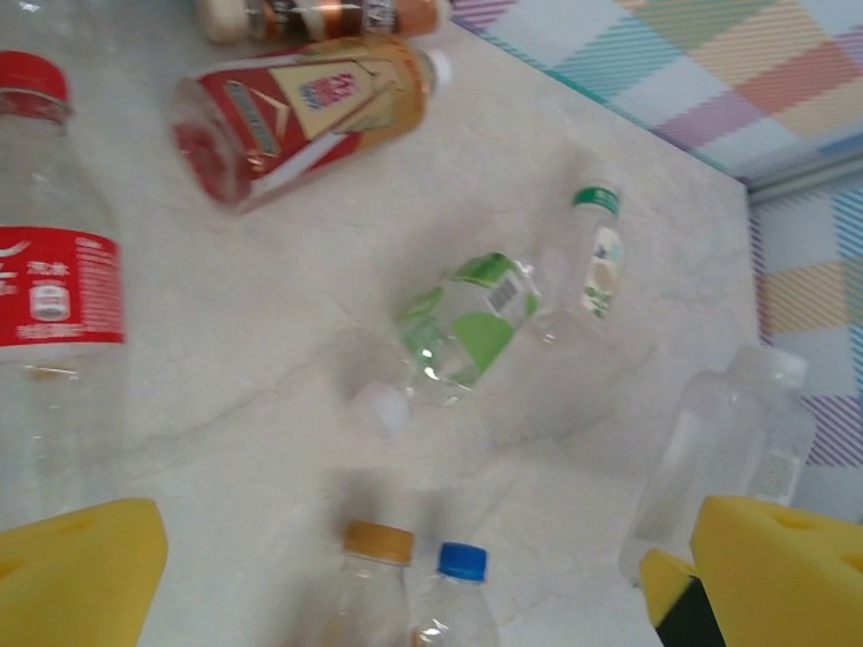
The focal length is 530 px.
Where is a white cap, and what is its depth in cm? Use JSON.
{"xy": [379, 398], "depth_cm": 30.1}
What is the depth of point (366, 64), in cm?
29.7
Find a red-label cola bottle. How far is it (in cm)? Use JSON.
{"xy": [61, 297], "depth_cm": 20.2}
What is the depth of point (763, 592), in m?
0.076
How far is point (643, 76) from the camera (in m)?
0.527
